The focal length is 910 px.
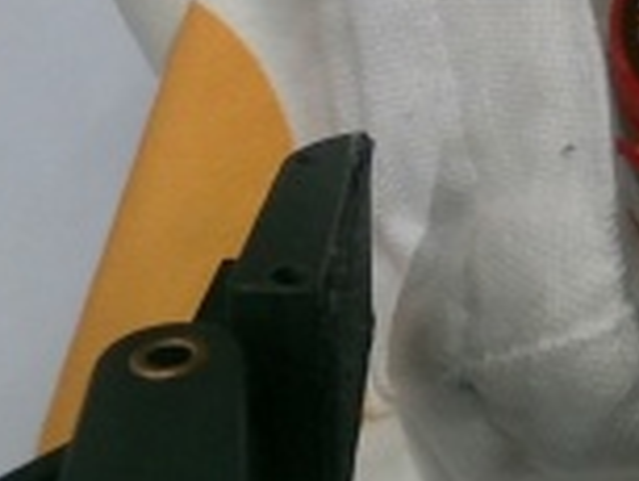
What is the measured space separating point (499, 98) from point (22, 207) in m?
0.227

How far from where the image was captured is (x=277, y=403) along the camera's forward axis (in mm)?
77

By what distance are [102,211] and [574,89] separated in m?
0.214

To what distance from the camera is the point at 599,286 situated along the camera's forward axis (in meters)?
0.108

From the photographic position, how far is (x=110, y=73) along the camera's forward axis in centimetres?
32.8

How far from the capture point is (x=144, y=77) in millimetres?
322

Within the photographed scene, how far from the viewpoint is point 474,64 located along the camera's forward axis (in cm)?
12.6

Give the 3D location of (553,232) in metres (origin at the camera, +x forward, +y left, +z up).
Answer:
(0.113, -0.030, 0.001)

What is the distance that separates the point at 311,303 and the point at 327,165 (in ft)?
0.089

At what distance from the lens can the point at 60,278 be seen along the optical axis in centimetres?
29.5

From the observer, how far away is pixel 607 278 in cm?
10.8

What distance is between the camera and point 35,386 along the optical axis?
0.281 meters

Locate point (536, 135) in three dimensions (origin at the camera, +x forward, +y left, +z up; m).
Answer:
(0.118, -0.029, 0.014)

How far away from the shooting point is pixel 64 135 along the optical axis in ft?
1.058

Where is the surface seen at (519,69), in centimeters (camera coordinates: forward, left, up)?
(12.0, -2.7, 2.3)
